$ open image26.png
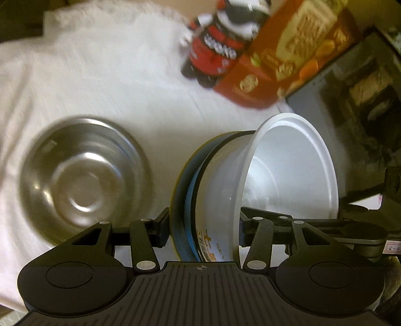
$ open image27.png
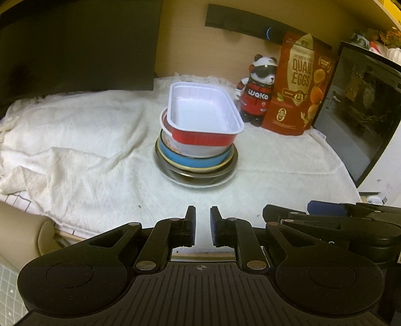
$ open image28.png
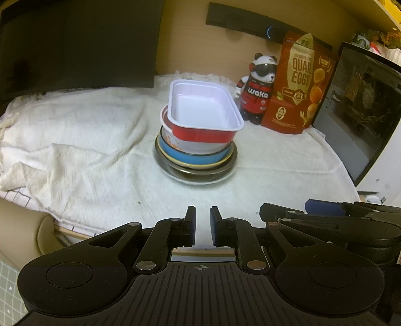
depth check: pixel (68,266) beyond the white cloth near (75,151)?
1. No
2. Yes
1.
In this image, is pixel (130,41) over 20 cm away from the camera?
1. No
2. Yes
2.
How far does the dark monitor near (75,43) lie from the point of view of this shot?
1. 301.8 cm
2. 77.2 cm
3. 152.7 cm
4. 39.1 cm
4.
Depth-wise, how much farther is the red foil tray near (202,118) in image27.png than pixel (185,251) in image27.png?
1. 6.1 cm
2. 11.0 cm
1.
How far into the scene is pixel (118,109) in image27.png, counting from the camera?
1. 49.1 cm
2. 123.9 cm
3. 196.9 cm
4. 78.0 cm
1.
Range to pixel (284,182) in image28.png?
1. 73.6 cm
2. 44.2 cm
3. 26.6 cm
2.
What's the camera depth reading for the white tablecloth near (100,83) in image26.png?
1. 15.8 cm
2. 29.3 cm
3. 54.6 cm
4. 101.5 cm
2.
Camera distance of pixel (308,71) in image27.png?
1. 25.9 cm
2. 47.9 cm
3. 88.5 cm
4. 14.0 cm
2.
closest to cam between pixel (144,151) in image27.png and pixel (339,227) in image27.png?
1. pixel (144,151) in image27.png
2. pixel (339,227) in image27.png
2.
